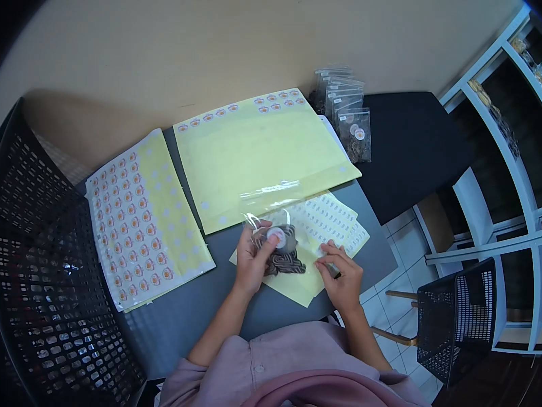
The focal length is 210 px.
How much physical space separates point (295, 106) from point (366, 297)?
125.4 cm

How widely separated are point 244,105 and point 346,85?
25.2cm

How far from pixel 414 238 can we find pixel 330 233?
4.591 ft

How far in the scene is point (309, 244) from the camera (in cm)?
37.2

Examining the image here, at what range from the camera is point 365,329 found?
289 millimetres

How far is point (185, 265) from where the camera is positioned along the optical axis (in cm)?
33.8

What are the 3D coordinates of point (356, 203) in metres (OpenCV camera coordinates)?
(0.175, -0.001, 0.405)

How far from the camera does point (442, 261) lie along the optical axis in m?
1.15

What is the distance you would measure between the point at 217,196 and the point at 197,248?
4.02 inches

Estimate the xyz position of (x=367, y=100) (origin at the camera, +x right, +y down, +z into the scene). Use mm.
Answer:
(340, -378, 633)

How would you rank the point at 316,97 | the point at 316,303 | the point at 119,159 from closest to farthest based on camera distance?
the point at 316,303
the point at 119,159
the point at 316,97

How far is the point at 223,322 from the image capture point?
0.908ft

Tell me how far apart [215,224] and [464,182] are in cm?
137.3

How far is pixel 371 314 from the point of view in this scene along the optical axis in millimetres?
1166

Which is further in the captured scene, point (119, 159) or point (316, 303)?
point (119, 159)

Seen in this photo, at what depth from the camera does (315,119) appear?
45.6 cm

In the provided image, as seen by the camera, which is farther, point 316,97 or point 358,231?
point 316,97

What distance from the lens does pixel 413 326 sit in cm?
111.5

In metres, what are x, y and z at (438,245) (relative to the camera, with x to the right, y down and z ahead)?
(1.266, 0.306, 1.179)

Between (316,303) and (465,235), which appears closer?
(316,303)

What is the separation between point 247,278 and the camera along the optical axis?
292mm

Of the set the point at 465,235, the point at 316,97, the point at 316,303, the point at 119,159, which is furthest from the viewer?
the point at 465,235

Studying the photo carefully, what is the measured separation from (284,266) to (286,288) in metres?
0.07
